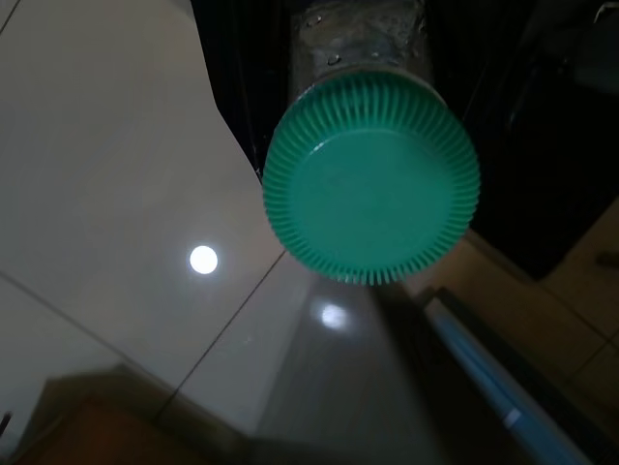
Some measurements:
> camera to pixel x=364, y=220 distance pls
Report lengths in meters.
0.065 meters.
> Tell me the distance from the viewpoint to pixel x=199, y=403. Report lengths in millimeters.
711 millimeters.
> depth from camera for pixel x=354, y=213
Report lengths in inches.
2.5 inches.
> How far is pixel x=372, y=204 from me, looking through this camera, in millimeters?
63 millimeters.
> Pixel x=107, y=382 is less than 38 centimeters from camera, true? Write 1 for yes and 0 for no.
0
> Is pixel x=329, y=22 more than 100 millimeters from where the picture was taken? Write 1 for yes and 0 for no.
0
